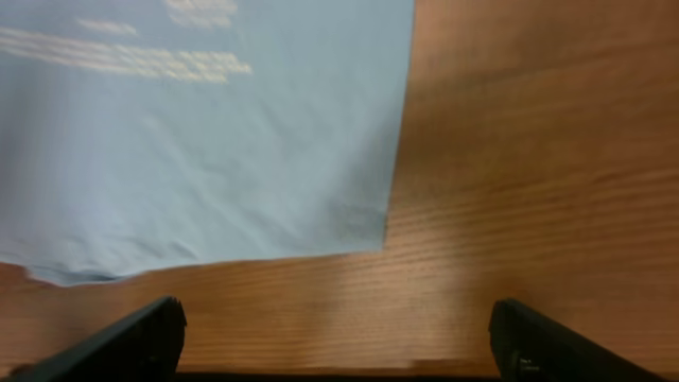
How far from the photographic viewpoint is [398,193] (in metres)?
0.31

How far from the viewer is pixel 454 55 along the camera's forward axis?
0.27 meters

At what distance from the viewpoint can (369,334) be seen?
14.24 inches

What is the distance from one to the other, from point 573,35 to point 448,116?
0.10 metres

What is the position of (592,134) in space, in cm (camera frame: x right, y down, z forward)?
(20.2, -4.3, 26.8)

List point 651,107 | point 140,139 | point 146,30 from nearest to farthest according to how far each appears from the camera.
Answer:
1. point 651,107
2. point 146,30
3. point 140,139

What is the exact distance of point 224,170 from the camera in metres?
0.34

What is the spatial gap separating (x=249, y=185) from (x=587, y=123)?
0.964ft

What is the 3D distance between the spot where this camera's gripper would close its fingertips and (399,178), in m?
0.23

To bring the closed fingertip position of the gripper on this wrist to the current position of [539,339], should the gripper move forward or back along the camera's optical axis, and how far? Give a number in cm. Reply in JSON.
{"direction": "back", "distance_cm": 2.2}

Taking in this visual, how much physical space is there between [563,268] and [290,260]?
255mm

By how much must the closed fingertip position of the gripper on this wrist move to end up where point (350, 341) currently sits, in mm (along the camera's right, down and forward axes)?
(15, 128, 274)

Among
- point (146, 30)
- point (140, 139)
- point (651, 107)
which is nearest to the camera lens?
point (651, 107)

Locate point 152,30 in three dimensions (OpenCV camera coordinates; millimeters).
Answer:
(-168, -145, 311)

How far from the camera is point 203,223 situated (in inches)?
14.20

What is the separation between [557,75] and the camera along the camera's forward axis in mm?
261

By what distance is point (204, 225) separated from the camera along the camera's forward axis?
36.1cm

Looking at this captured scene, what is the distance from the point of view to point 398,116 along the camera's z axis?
11.51 inches

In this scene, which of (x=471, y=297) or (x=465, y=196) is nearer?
(x=465, y=196)

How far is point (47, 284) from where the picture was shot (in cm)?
43.2

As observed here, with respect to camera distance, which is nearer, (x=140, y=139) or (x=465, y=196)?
(x=465, y=196)

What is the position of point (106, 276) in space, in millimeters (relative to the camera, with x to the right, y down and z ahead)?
(-275, 104, 409)

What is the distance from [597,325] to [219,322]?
1.264 feet

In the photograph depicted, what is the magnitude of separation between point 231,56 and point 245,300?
252 mm

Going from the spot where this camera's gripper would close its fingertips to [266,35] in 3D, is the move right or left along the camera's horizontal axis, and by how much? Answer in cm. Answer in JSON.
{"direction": "left", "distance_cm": 5.9}

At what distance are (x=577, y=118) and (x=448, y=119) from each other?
0.10 meters

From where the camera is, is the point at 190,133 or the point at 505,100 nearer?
the point at 505,100
